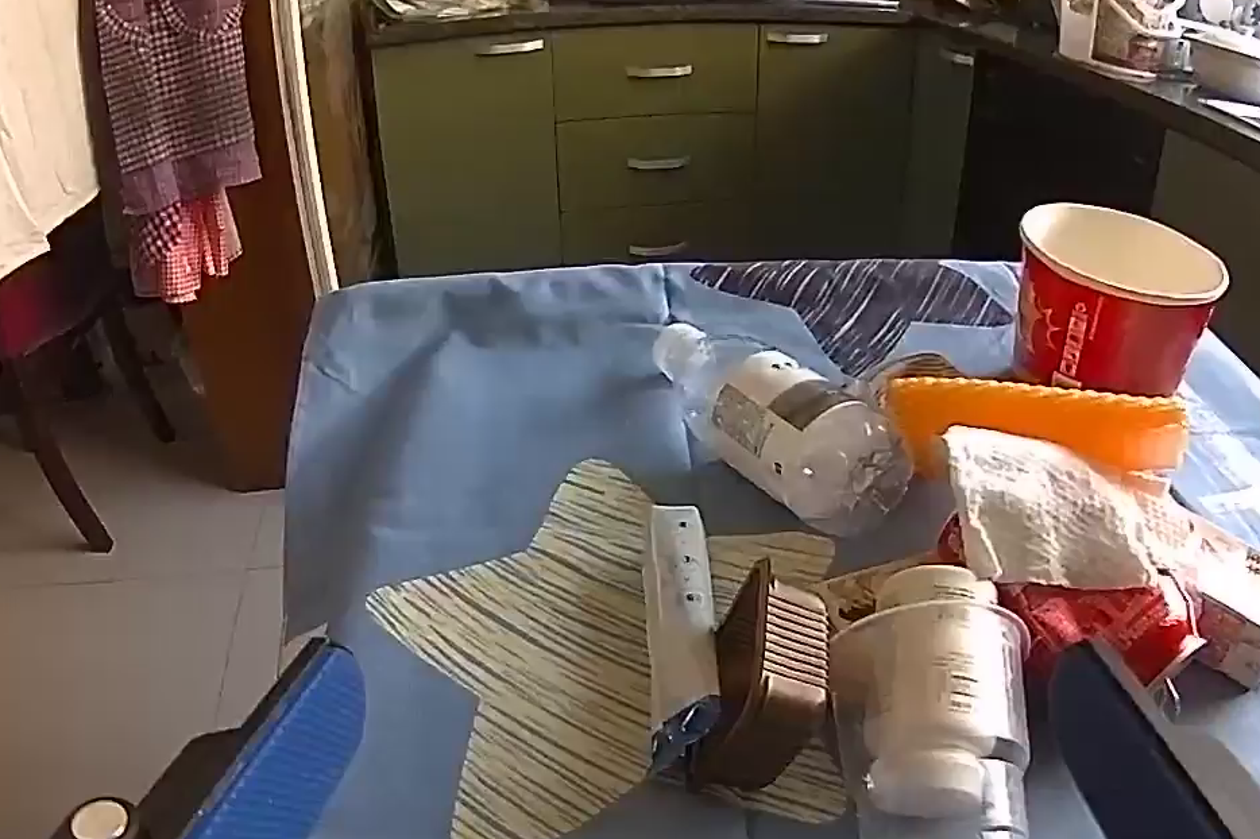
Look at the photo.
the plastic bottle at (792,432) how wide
It's about 6.1 centimeters across.
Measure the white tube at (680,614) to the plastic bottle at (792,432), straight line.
Around 10.7 centimeters.
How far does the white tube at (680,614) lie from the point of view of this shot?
Depth: 31.2 centimeters.
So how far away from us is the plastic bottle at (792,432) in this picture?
37.8 centimeters or so.
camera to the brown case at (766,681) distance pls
About 24.5 centimeters.
